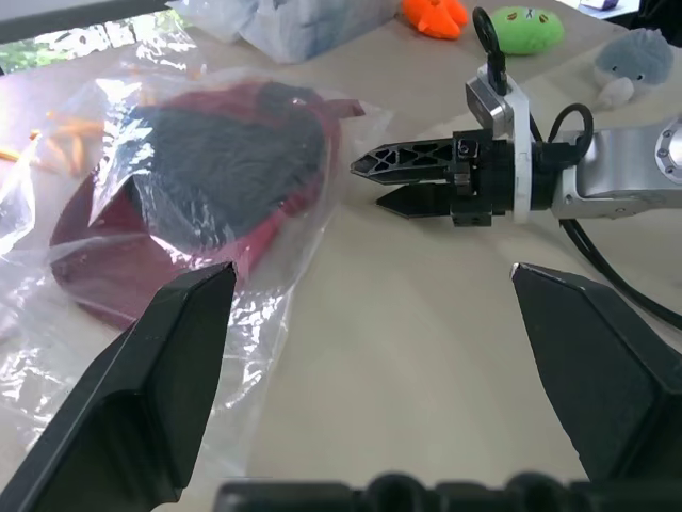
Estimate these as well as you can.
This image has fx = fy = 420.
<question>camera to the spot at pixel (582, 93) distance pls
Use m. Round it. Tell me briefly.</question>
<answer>The spot at pixel (582, 93) has a depth from the camera of 0.44 m.</answer>
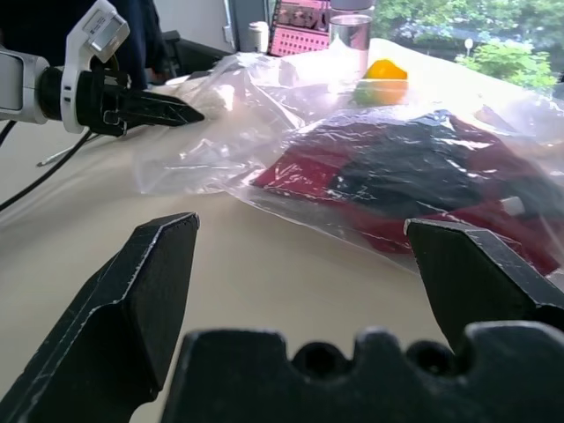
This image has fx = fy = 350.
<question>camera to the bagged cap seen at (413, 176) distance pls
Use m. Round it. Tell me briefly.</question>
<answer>The bagged cap seen at (413, 176) has a depth from the camera of 0.24 m.</answer>
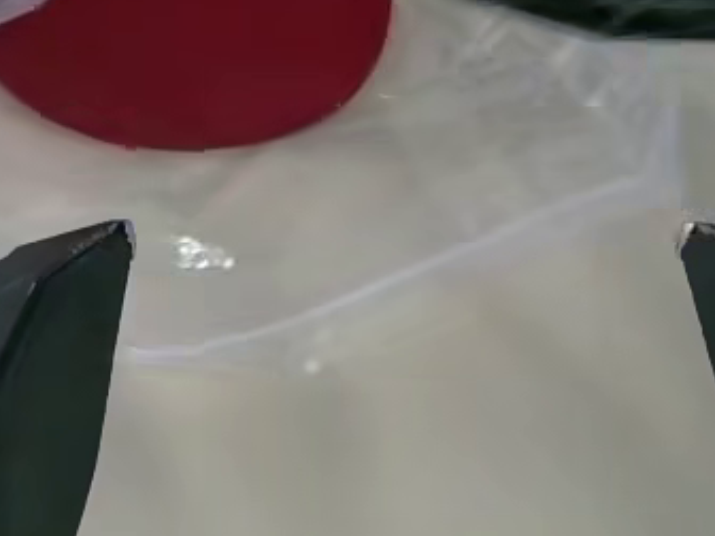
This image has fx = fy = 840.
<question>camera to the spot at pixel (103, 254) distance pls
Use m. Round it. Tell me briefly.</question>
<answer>The spot at pixel (103, 254) has a depth from the camera of 0.09 m.</answer>
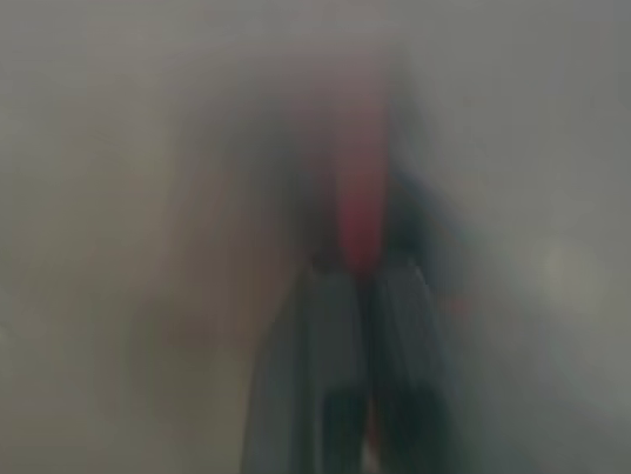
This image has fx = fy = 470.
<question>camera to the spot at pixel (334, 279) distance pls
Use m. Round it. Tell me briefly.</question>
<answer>The spot at pixel (334, 279) has a depth from the camera of 0.08 m.</answer>
